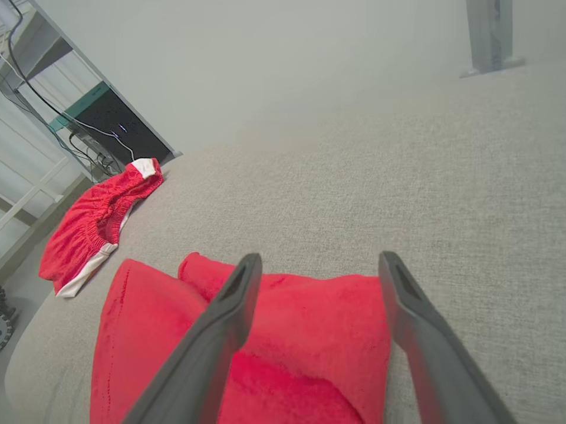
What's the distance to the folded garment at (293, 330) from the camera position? Roughly 6.0 in from the viewpoint.
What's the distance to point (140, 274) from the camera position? Roughly 9.0 in from the viewpoint.
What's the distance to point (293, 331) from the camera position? Roughly 6.0 in from the viewpoint.
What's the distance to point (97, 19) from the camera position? Roughly 31.4 in from the viewpoint.
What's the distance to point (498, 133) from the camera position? Roughly 8.1 in from the viewpoint.
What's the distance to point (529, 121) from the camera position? Roughly 7.9 in from the viewpoint.
